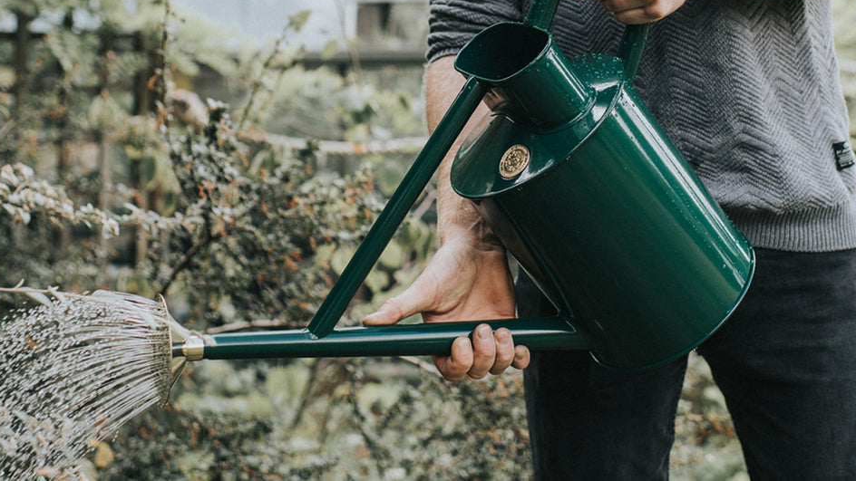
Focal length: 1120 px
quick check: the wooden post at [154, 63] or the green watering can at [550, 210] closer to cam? The green watering can.
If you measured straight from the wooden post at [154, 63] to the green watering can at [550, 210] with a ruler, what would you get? 182 centimeters.
